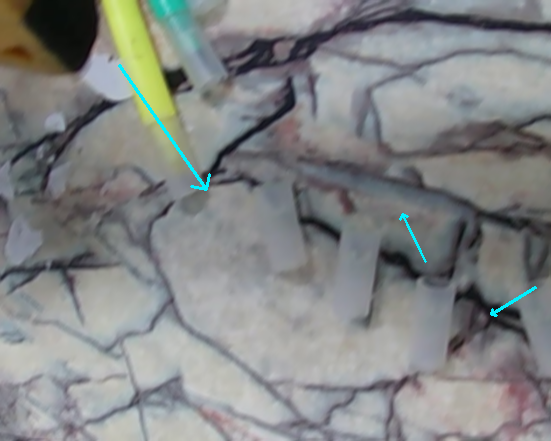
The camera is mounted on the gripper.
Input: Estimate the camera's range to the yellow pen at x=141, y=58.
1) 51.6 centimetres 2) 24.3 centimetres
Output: 2)
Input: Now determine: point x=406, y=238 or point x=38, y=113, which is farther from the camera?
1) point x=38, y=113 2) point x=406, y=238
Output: 1)
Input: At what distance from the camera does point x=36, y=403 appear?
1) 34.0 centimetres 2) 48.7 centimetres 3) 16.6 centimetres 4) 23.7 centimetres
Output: 1)
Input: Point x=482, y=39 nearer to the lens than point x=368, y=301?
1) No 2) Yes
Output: 2)
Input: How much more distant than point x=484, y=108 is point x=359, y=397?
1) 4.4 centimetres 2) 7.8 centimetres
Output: 1)
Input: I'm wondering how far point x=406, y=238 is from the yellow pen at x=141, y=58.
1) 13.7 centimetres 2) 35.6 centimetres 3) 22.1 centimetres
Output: 1)
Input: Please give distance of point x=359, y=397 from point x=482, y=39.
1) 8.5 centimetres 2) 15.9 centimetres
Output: 2)
